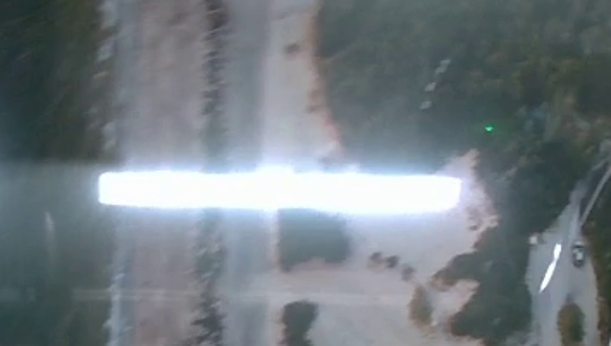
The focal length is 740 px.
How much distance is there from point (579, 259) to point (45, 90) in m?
0.175

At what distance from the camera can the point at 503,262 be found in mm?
239

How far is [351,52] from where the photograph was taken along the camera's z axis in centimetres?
19.4

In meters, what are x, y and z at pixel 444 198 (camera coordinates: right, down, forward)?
(0.043, 0.008, 0.221)

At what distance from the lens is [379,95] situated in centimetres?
20.1

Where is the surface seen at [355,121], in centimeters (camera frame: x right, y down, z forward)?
(1.4, -1.4, 20.2)

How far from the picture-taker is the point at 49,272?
7.70 inches

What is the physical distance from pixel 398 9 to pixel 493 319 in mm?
115

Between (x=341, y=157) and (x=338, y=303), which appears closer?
(x=341, y=157)

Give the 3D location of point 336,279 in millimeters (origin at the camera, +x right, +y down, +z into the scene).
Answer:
(10, 32, 223)

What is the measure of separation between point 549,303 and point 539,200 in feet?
0.149

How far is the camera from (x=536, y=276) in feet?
0.806

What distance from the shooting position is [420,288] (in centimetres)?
23.3

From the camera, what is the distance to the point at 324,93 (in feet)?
0.644

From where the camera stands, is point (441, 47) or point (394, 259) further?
point (394, 259)

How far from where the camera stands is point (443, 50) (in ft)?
0.658

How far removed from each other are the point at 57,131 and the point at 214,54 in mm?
40

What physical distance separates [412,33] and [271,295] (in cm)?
8.4

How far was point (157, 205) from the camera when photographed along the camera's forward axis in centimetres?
19.7

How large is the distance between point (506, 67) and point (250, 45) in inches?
2.88
